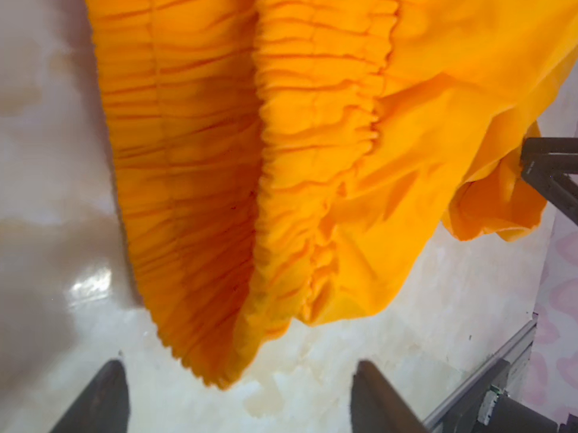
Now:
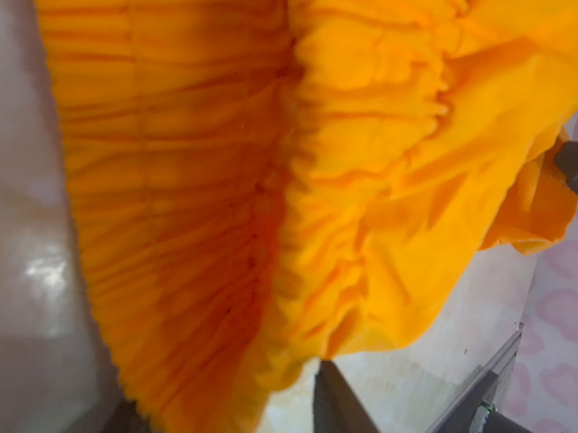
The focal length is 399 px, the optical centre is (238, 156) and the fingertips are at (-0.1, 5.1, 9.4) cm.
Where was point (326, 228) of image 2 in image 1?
[287, 219]
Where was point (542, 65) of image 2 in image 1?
[453, 95]
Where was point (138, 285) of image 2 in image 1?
[168, 268]
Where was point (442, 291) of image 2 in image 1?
[403, 269]
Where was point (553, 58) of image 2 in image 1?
[464, 89]
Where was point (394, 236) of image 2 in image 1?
[356, 226]
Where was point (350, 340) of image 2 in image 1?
[327, 306]
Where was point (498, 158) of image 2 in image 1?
[443, 162]
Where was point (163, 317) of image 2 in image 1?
[186, 290]
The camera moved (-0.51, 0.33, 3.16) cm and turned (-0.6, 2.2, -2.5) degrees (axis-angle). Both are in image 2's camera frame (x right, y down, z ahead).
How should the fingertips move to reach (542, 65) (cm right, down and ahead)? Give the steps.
Same point in image 1: (453, 95)
Lens distortion: small
Corrected for the turn = (453, 95) rotated by (0.6, -2.2, 2.5) degrees = (436, 101)
Disparity in x = 436 − 542 = -106 px
Pixels from centre = 436 − 238 = 198 px
Depth = (focal length × move right − pixels from centre × move ahead) / disparity = (399 × (-0.51) − 198 × 3.16) / (-106) = (-203.49 − 625.68) / (-106) = -829.17 / (-106) = 7.8 cm
Right of the camera = (x − centre x) × depth / focal length = (542 − 238) × 7.8 / 399 = 5.9 cm
Down from the camera = (y − centre y) × depth / focal length = (65 − 156) × 7.8 / 399 = -1.8 cm
Offset = (right, down, depth) − fingertips = (5.9, -1.8, 7.8) − (-0.1, 5.1, 9.4) = (6.0, -6.9, -1.6) cm
Between the fingers? no
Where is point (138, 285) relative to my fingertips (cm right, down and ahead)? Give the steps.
Same point in image 1: (168, 268)
Lens distortion: small, but non-square pixels can throw off triangulation
Depth by eye ≈ 7.6 cm
Right of the camera ≈ -1.9 cm
Down from the camera ≈ 2.3 cm
Offset = (right, down, depth) − fingertips = (-1.9, 2.3, 7.6) − (-0.1, 5.1, 9.4) = (-1.8, -2.8, -1.8) cm
Between the fingers? no
